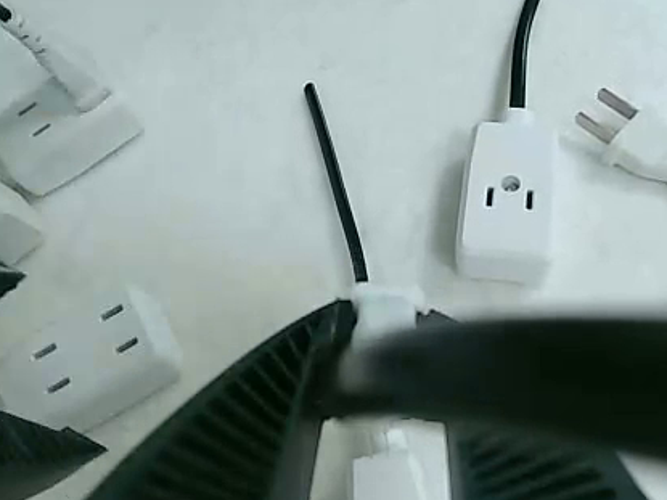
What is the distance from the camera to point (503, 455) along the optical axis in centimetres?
9.3

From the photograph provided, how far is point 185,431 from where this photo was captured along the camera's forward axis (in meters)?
0.101

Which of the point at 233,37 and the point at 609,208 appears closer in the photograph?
the point at 609,208

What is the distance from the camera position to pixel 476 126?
0.227m

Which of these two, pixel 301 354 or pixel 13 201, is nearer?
pixel 301 354

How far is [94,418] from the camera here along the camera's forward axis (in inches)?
8.84

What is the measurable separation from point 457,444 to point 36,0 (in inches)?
11.38

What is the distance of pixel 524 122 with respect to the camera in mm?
231

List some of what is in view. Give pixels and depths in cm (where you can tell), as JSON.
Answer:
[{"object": "loose two-prong plug", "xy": [635, 135], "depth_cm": 21.7}, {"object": "single white socket", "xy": [507, 198], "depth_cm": 21.2}, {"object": "blurred black cable", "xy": [659, 386]}]

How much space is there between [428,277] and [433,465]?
0.057 metres

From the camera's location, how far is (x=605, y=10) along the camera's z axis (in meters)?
0.255

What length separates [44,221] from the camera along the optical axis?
260 millimetres

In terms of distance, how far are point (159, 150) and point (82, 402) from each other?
92 millimetres

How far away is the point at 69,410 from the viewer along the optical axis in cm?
22.1

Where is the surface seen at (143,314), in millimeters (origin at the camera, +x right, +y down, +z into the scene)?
(-58, 20, 230)

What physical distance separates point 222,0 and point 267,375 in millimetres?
216

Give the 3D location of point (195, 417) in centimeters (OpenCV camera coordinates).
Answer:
(-1.9, 2.3, 10.3)

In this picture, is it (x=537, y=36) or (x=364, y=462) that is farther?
(x=537, y=36)
